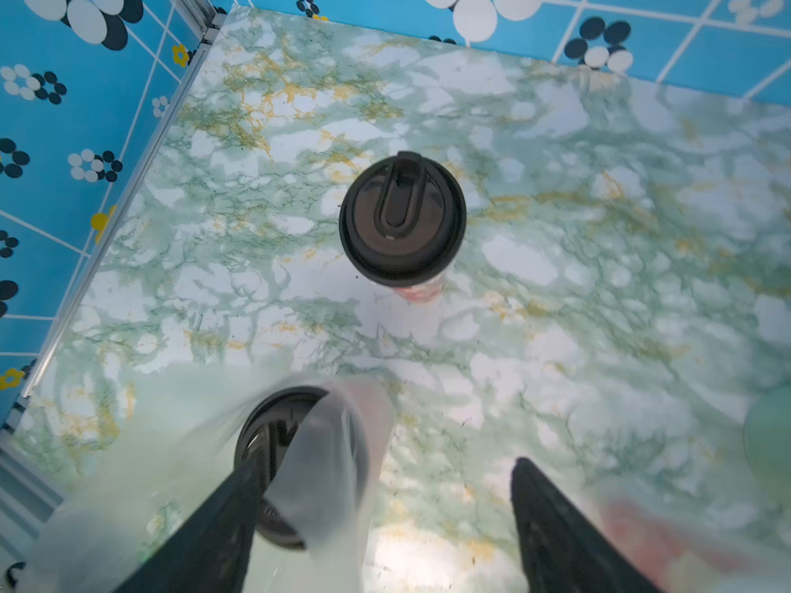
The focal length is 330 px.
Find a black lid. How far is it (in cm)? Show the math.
Pixel: (404, 202)
Edge pixels: (357, 267), (450, 174)
Span in pixels = sqrt((450 - 357)^2 + (267 - 174)^2) = 132 px
True span: about 8.5 cm
Distance = focal length * true span / span in pixels = 330 * 8.5 / 132 = 21.2 cm
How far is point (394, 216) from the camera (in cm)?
21.6
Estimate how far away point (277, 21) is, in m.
0.513
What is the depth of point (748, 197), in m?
0.345
